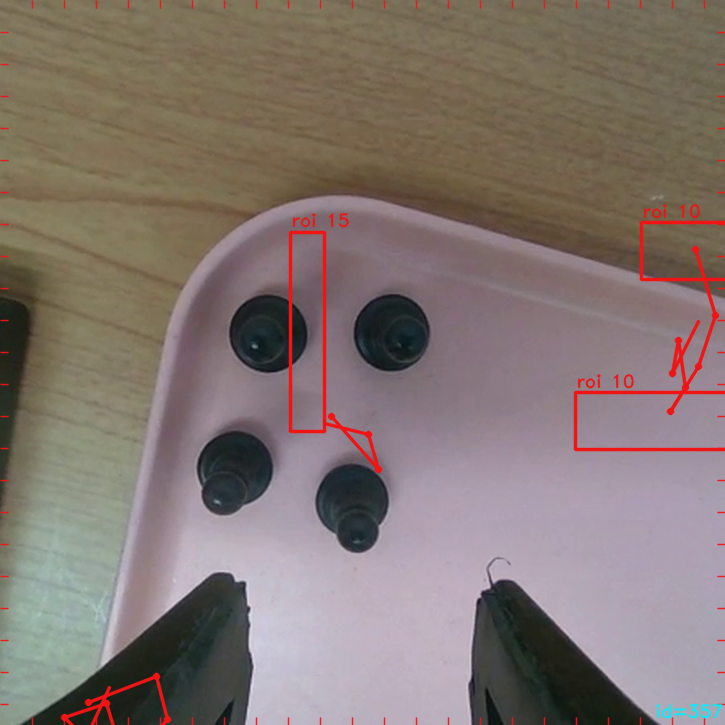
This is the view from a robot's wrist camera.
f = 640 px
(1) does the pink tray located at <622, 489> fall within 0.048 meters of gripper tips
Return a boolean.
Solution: false
